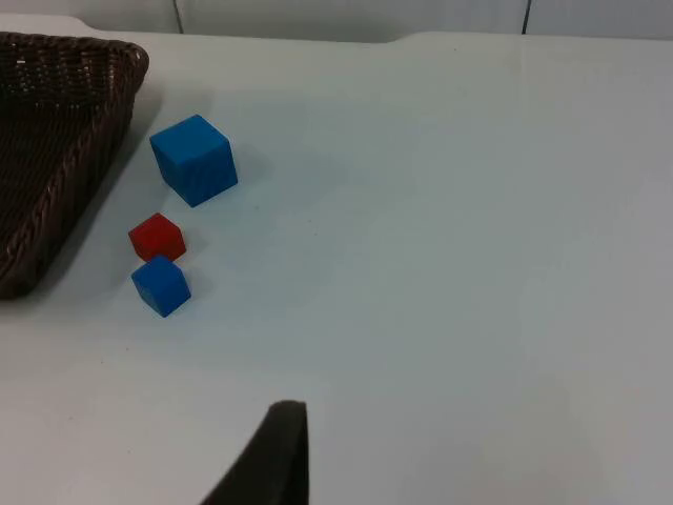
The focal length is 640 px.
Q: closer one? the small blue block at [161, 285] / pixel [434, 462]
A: Pixel [434, 462].
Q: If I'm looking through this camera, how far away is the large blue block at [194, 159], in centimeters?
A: 53.0 centimeters.
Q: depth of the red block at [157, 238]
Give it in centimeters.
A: 50.8 centimeters.
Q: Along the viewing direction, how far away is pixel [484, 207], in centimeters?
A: 55.0 centimeters.
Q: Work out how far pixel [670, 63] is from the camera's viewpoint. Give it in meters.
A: 0.681 meters.
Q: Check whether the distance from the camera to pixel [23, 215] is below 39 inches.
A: Yes.
